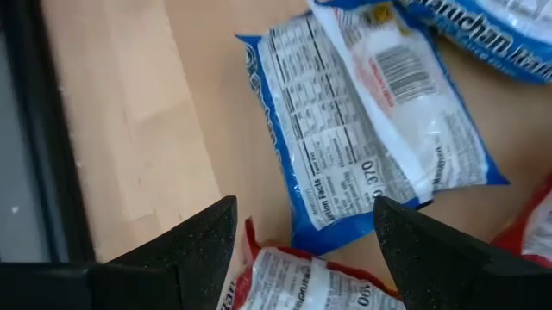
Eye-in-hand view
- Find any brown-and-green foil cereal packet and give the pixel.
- I can't tell, because I don't see any brown-and-green foil cereal packet.
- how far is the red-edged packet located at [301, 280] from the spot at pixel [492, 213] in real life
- Close to 11.4cm.
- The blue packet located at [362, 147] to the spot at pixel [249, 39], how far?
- ~9.2cm
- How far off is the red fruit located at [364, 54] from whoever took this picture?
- I can't tell, because I don't see any red fruit.
